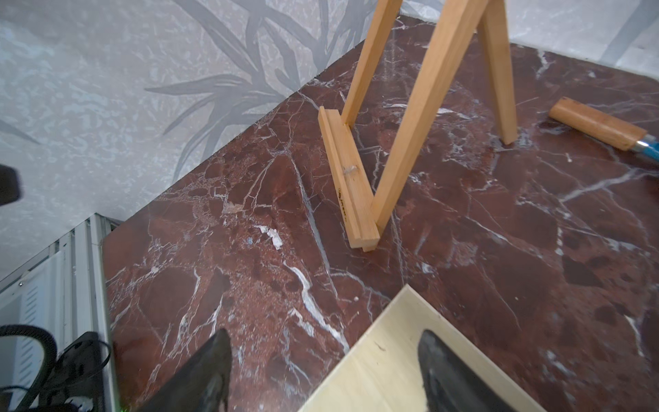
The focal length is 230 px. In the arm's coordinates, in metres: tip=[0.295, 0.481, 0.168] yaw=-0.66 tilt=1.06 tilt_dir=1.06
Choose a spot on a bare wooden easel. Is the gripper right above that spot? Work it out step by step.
Bare wooden easel: pixel (367, 210)
Going straight down, the gripper lands at: (363, 356)
Error right in the image ≈ 0.020 m
Error up in the image ≈ 0.117 m
Image right, in the arm's axes = (cos(yaw), sin(yaw)) = (cos(-0.66), sin(-0.66)) = (0.790, -0.613)
Image up, in the arm's axes = (-sin(yaw), cos(yaw)) = (0.613, 0.790)
Move = error right × image right + error up × image up = 0.020 × (0.790, -0.613) + 0.117 × (0.613, 0.790) = (0.088, 0.080) m
New position = tip + move = (0.295, 0.481) + (0.088, 0.080) = (0.383, 0.561) m
Length of the move = √(0.088² + 0.080²) = 0.119 m
Lined up (within 0.02 m)? 0.119 ≥ 0.02, so no
